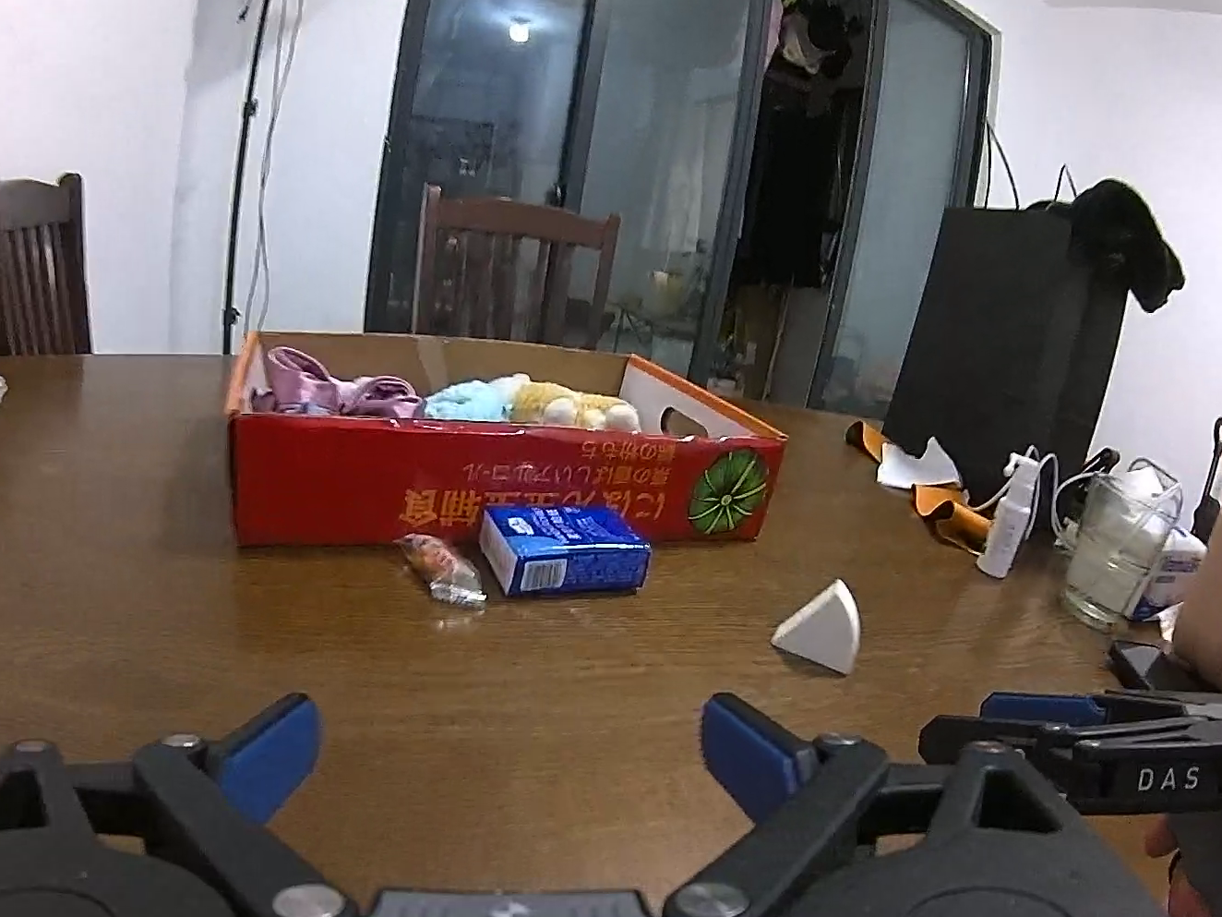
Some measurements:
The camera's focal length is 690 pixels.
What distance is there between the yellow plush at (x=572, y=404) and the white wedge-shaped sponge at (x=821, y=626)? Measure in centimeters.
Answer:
23.6 cm
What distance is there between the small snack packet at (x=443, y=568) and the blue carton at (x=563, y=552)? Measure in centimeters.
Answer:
5.7 cm
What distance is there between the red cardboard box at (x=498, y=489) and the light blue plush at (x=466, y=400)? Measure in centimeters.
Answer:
12.0 cm
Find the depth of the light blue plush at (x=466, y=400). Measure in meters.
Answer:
0.458 m
